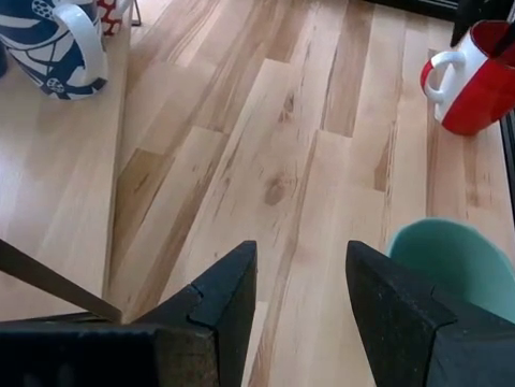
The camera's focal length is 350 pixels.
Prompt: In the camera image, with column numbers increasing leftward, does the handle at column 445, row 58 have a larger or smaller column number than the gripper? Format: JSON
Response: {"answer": "smaller"}

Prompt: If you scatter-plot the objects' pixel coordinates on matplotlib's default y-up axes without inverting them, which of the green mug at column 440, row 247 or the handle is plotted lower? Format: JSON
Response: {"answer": "the handle"}

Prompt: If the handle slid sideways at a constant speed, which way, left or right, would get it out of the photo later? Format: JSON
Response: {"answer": "left"}

